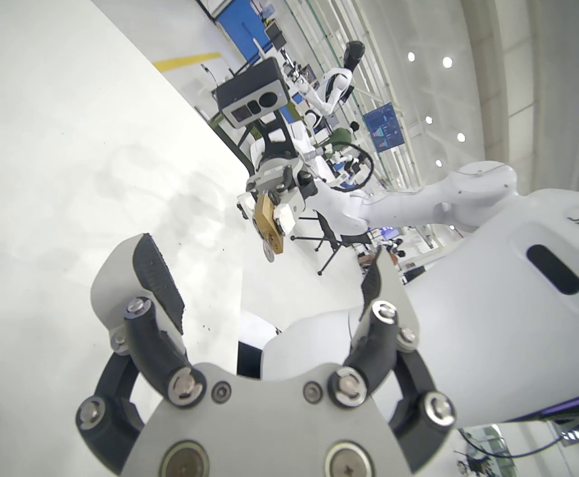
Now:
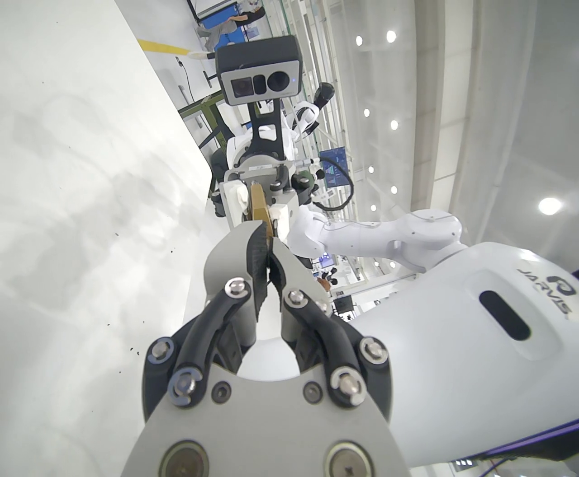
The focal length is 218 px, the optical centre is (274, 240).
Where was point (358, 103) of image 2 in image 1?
[398, 48]
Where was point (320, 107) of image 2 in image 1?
[352, 69]
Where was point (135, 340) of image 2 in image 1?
[206, 320]
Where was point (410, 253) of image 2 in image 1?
[461, 213]
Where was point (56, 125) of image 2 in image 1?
[122, 173]
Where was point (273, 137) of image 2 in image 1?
[283, 138]
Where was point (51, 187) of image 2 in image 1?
[129, 219]
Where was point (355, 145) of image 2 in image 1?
[404, 96]
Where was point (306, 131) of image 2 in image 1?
[342, 99]
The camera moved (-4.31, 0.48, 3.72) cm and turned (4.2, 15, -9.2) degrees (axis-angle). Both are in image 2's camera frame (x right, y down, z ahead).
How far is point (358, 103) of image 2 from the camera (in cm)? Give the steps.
In image 1: (398, 48)
Lens distortion: too large to triangulate
Estimated depth ≈ 477.9 cm
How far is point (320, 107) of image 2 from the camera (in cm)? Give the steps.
In image 1: (352, 69)
Lens distortion: too large to triangulate
Estimated depth ≈ 231.1 cm
